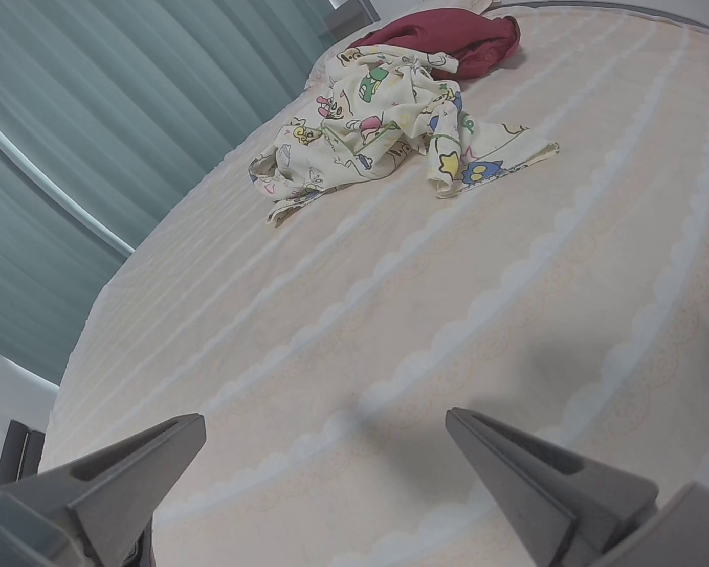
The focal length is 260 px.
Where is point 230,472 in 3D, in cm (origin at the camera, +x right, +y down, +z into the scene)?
(-9.0, 14.4, 16.1)

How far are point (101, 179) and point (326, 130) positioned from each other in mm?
1495

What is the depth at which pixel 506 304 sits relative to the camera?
14.9 centimetres

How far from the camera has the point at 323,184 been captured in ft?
1.016

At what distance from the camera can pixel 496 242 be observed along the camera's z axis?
174mm

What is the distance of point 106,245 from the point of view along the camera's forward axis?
3.726 feet

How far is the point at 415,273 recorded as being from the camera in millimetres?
193

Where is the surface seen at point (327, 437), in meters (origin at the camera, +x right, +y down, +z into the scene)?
(-0.015, 0.096, 0.152)

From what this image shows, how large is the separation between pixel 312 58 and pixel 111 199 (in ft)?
4.509

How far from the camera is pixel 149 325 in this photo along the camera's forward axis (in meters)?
0.385

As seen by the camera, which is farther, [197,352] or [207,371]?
[197,352]

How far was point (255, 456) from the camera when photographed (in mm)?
162

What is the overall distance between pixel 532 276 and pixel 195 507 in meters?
0.301

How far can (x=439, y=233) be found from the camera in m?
0.202

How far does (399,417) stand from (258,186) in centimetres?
34.0

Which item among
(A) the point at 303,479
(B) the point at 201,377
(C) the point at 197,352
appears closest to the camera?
(A) the point at 303,479

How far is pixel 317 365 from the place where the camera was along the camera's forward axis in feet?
0.612

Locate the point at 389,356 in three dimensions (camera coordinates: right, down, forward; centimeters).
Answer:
(2.2, 4.6, 16.6)

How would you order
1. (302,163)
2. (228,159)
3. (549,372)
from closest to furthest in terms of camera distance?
1. (549,372)
2. (302,163)
3. (228,159)

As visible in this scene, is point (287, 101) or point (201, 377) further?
point (287, 101)

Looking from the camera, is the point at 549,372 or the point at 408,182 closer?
the point at 549,372

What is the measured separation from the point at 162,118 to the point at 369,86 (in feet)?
4.439

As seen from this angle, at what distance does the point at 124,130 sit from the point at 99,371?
1232 mm
